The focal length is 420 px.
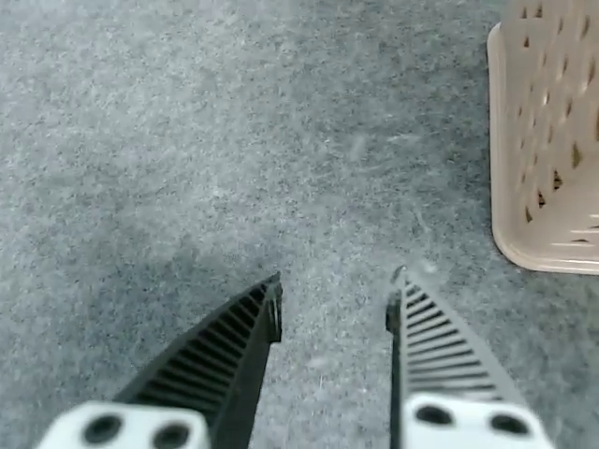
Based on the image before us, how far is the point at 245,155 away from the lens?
235 mm

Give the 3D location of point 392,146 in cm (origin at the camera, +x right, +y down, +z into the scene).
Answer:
(4.9, -4.0, 22.0)

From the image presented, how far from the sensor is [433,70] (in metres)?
0.23

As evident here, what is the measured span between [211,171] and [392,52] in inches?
4.84

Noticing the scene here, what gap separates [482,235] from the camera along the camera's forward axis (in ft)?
0.64

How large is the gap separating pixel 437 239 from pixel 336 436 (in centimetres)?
9.8

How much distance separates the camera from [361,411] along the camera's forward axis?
180 mm

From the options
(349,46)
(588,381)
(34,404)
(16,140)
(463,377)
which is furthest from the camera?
(16,140)

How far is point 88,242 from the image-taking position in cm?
23.4

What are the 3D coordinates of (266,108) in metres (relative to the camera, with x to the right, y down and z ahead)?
(-0.018, -0.066, 0.243)

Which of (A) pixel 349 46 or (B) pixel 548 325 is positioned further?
(A) pixel 349 46

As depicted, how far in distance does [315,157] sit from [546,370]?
0.14 m

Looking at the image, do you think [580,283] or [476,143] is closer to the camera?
[580,283]

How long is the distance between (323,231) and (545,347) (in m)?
0.11

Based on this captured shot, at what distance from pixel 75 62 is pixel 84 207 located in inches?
4.39

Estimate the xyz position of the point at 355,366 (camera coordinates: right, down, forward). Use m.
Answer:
(0.025, 0.063, 0.186)

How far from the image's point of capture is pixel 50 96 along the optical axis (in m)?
0.28

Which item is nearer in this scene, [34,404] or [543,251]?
[543,251]

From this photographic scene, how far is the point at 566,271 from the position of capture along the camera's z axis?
0.18 metres

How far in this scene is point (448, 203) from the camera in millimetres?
205

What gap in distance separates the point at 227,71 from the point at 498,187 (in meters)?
0.17

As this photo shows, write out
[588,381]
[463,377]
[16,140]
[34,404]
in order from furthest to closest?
1. [16,140]
2. [34,404]
3. [588,381]
4. [463,377]

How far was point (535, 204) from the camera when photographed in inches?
6.09
